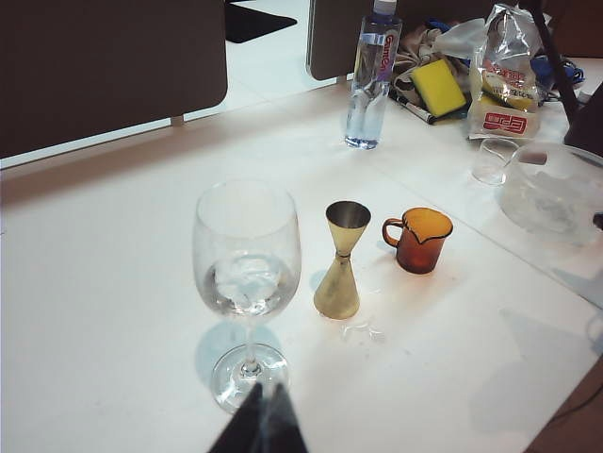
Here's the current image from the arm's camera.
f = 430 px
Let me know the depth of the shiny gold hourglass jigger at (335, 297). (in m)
roughly 0.452 meters
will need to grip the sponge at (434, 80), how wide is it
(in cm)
roughly 7.3 centimeters
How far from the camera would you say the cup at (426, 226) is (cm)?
roughly 52.2 centimeters
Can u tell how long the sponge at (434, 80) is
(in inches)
roughly 4.0 inches
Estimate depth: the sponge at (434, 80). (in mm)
roughly 845 millimeters
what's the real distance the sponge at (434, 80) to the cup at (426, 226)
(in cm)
roughly 44.5 centimeters
